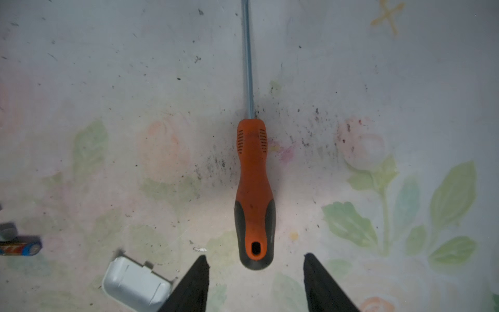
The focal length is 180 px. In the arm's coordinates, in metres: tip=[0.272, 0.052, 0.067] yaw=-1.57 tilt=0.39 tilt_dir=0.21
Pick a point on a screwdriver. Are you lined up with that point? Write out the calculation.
Screwdriver: pixel (255, 206)
Spot straight below the gripper: (255, 239)
Offset right in the image: about 0.000 m
Offset up in the image: about 0.021 m
Image right, in the arm's axes = (cos(yaw), sin(yaw)) = (cos(-1.57), sin(-1.57)) = (0.001, -1.000)
Image up, in the arm's axes = (-sin(yaw), cos(yaw)) = (1.000, 0.001)
Move = offset right * image right + offset up * image up = 0.000 * (0.001, -1.000) + 0.021 * (1.000, 0.001) = (0.021, 0.000) m
New position = tip + move = (0.272, 0.052) + (0.021, 0.000) = (0.293, 0.052) m
Length of the move = sqrt(0.021^2 + 0.000^2) = 0.021 m
Lined up (within 0.02 m)? 0.021 >= 0.02, so no
